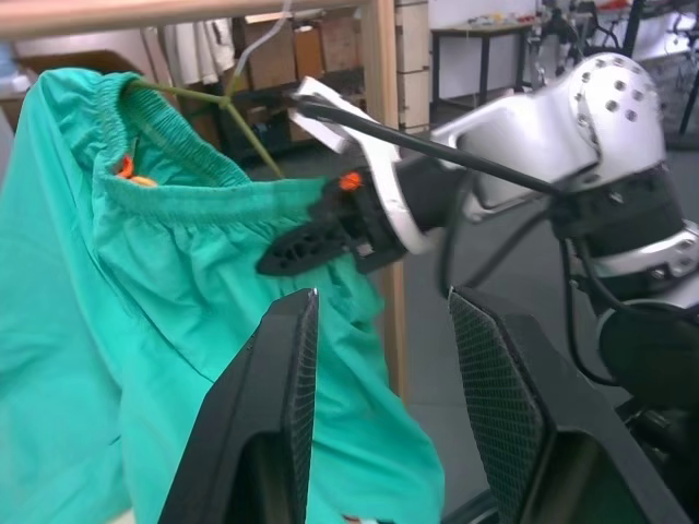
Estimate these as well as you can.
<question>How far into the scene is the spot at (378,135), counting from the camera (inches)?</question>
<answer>8.0 in</answer>
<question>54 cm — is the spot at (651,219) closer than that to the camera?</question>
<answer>Yes</answer>
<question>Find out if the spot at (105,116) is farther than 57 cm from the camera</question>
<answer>No</answer>
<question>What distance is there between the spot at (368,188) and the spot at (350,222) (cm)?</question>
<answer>2.4 cm</answer>
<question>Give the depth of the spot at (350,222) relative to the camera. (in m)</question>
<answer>0.249 m</answer>
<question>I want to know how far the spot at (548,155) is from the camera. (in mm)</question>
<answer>222 mm</answer>
